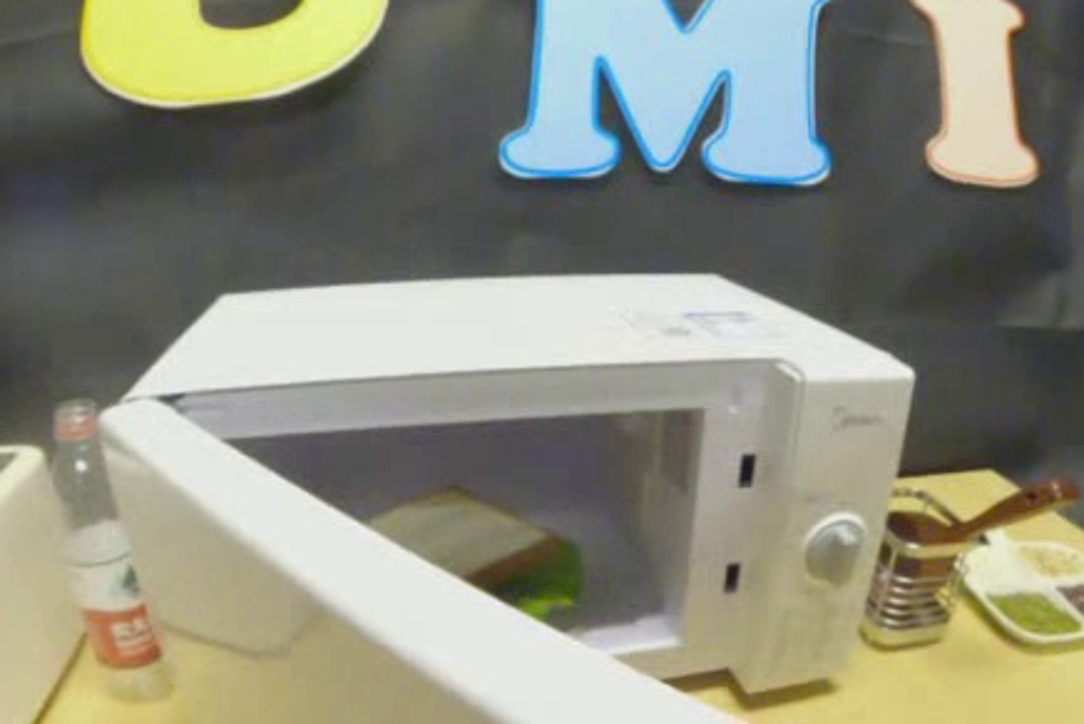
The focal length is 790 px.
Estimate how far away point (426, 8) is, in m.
0.619
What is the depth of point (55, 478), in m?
0.438
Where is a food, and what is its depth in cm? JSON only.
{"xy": [503, 556], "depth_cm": 56.3}
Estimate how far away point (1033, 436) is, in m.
0.957
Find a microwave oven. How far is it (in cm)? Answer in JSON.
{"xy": [612, 468], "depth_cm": 64.3}
